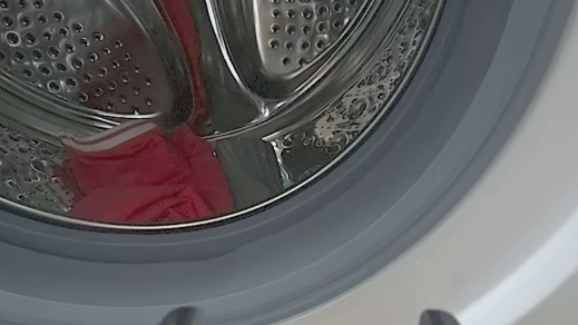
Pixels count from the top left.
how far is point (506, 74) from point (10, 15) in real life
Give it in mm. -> My estimate is 476 mm.
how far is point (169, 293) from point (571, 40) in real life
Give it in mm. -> My estimate is 205 mm.
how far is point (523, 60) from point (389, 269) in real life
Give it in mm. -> My estimate is 111 mm.
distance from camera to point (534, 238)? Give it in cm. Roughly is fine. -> Point (534, 238) sits about 26 cm away.
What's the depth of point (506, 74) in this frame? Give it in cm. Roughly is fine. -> Estimated at 21 cm.
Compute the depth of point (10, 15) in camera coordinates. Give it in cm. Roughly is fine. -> Its depth is about 54 cm.
